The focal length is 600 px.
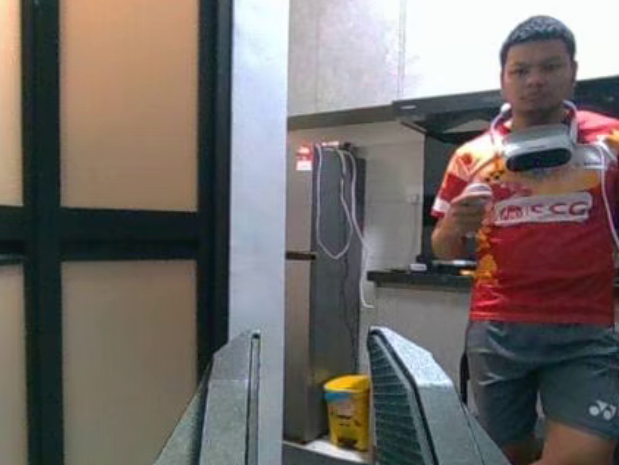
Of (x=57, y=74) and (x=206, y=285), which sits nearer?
(x=57, y=74)

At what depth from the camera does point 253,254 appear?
125.3cm

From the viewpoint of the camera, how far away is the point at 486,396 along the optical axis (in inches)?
56.28

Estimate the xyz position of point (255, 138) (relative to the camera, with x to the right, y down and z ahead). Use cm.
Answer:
(-11.5, -19.7, 126.3)

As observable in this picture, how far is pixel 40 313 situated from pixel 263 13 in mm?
774

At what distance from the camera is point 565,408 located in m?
1.321

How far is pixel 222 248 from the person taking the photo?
1.169 m

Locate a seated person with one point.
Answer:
(543,260)

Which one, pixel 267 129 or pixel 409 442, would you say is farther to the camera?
pixel 267 129

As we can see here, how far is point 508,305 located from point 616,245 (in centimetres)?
31.2

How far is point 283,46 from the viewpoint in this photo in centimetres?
134.1

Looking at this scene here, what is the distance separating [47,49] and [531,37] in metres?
1.083

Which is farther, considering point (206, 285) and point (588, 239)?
point (588, 239)

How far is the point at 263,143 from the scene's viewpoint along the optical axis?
1.283 m

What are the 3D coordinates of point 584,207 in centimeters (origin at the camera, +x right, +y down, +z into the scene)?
(61.7, -5.4, 141.0)

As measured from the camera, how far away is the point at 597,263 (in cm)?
141.1

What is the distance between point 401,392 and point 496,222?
4.818 ft

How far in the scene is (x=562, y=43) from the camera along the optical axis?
1.450 m
